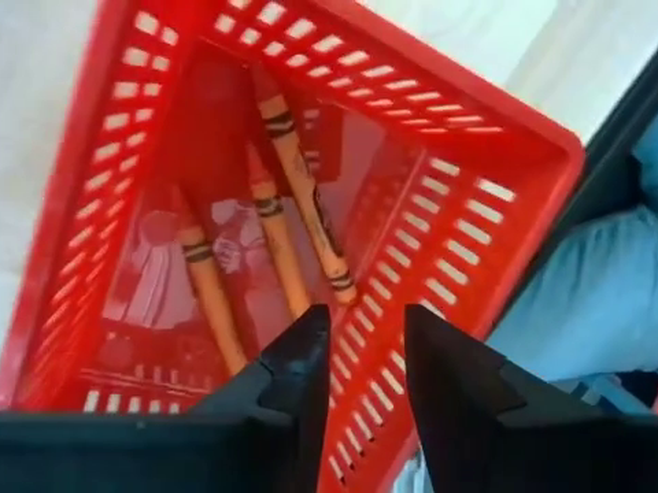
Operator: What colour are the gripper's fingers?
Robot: The gripper's fingers are black.
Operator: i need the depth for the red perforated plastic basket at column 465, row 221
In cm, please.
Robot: 13.9
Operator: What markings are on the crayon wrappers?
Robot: The crayon wrappers have black bands near their ends.
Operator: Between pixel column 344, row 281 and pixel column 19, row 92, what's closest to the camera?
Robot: pixel column 19, row 92
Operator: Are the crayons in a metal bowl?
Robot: No, the crayons are in a plastic basket.
